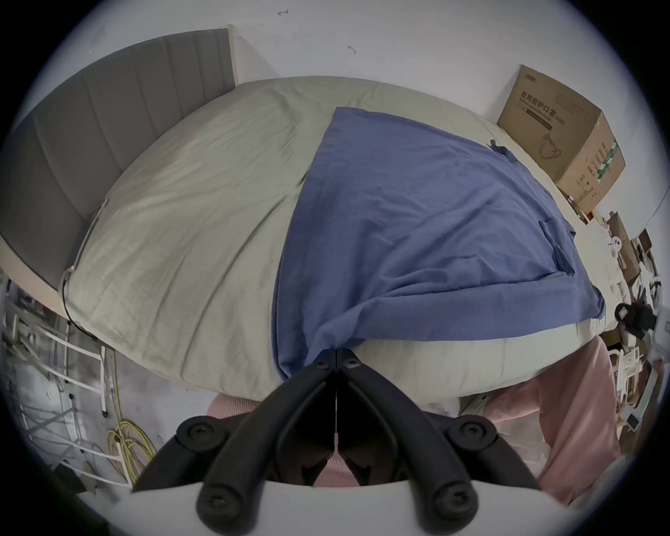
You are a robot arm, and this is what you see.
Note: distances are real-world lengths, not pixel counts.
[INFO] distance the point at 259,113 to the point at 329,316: 46.4 cm
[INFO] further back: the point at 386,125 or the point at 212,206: the point at 386,125
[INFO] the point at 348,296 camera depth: 15.1 cm
